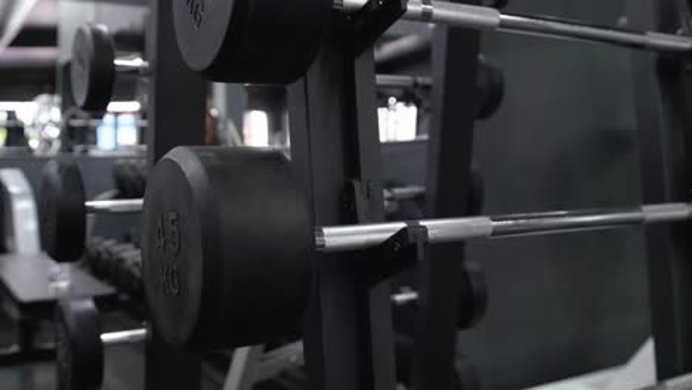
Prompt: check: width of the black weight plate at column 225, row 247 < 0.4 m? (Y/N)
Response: Y

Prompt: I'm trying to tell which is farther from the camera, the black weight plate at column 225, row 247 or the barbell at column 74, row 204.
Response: Ranking the black weight plate at column 225, row 247 and the barbell at column 74, row 204 by depth, the farther comes out as the barbell.

